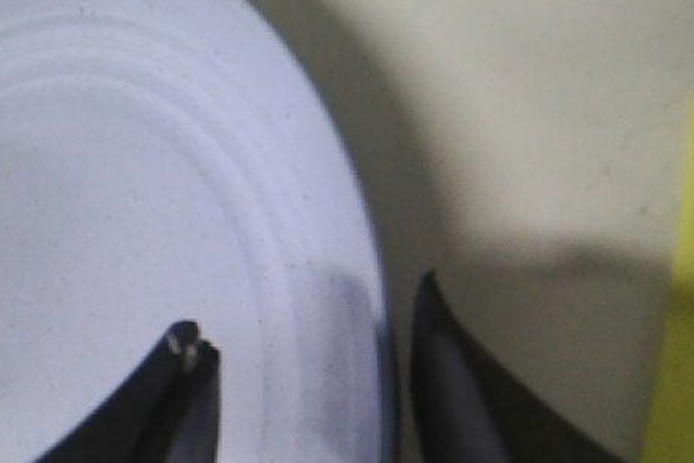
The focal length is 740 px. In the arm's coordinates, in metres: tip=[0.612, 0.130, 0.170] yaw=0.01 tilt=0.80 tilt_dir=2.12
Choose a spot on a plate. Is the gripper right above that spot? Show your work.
Plate: pixel (97, 156)
Spot straight below the gripper: (358, 374)
Error right in the image ≈ -0.075 m
Error up in the image ≈ 0.057 m
Image right, in the arm's axes = (cos(yaw), sin(yaw)) = (cos(0.01), sin(0.01)) = (1.000, 0.010)
Image up, in the arm's axes = (-sin(yaw), cos(yaw)) = (-0.010, 1.000)
Move = error right · image right + error up · image up = -0.075 · (1.000, 0.010) + 0.057 · (-0.010, 1.000) = (-0.076, 0.056) m
New position = tip + move = (0.612, 0.130) + (-0.076, 0.056) = (0.536, 0.186) m
Distance to move = √((-0.076)² + 0.056²) = 0.094 m
Lined up (within 0.02 m)? 0.094 ≥ 0.02, so no
